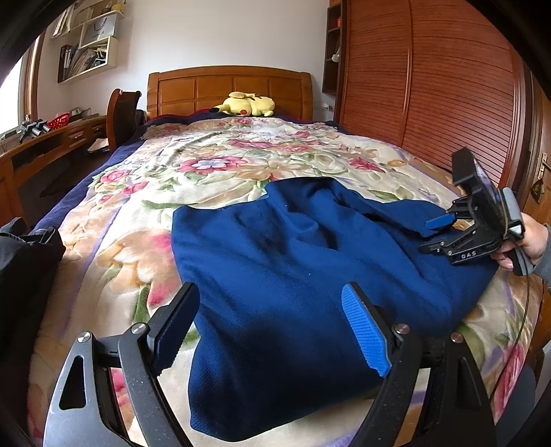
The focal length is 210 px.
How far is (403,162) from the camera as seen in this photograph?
70.3 cm

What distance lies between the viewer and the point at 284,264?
208mm

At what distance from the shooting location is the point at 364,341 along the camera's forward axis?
8.1 cm

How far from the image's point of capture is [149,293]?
0.200 metres

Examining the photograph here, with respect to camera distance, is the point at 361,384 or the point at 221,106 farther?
the point at 221,106

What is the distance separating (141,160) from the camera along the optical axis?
0.645 meters

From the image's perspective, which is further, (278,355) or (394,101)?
(394,101)

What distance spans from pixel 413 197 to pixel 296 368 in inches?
21.33

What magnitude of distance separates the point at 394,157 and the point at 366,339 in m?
0.876

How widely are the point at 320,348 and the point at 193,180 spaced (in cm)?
44.5

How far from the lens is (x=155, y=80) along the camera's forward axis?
1.194 metres

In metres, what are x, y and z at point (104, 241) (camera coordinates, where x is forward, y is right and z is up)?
(0.262, -0.263, -0.017)

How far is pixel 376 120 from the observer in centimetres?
113.4

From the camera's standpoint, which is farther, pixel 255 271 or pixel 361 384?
pixel 255 271

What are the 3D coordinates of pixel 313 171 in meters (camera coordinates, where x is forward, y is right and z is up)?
(0.563, 0.120, 0.165)

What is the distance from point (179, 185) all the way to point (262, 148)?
0.440m

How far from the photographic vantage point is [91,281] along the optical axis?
0.638 feet

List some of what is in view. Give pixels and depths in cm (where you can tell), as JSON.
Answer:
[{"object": "desk", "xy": [41, 144]}, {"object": "large dark blue garment", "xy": [293, 275], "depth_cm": 19.3}, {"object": "wooden headboard", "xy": [227, 86], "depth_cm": 140.0}, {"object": "yellow plush toy", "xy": [248, 105], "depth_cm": 135.4}, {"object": "black bag", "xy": [24, 261]}, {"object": "floral bedspread", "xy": [214, 165], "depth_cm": 57.0}]
